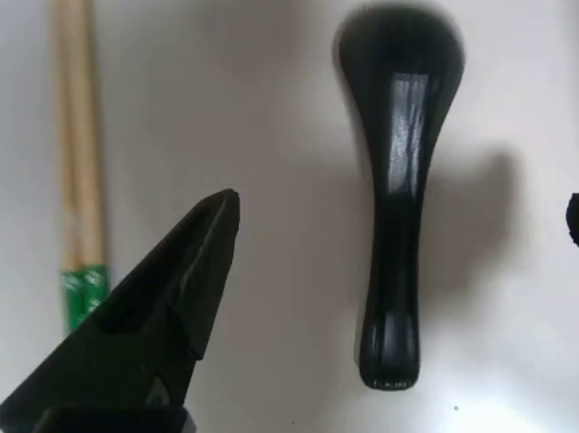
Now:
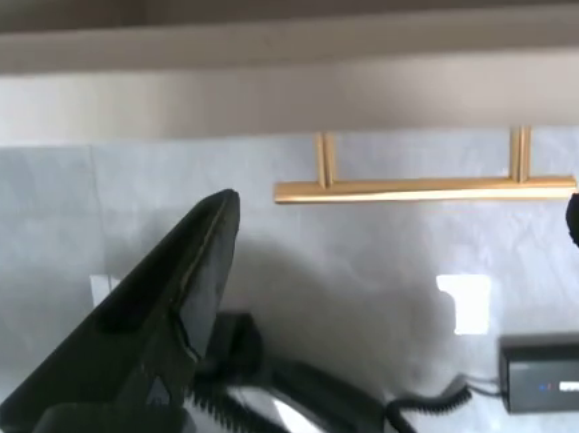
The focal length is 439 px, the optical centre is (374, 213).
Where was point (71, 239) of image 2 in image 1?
out of view
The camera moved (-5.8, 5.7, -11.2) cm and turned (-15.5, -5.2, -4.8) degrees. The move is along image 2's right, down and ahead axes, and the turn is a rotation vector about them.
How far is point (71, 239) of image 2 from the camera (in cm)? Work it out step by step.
Match in image 1: out of view, so can't triangulate
Estimated depth: about 74.0 cm
